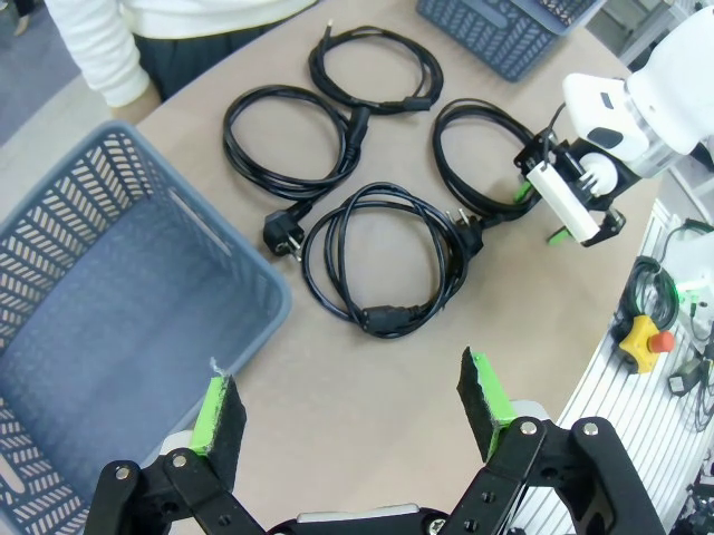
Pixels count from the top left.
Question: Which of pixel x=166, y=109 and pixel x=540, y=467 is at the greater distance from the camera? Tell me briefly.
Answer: Farther: pixel x=166, y=109

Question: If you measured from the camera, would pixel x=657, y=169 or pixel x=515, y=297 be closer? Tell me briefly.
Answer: Pixel x=657, y=169, I think.

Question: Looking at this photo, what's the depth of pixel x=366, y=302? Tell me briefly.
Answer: About 0.408 m.

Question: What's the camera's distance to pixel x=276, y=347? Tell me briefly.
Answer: Maybe 0.379 m.

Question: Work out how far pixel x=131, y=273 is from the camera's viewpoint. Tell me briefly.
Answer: It's roughly 0.365 m from the lens.

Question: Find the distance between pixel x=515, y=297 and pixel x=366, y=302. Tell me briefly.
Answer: The distance is about 0.176 m.

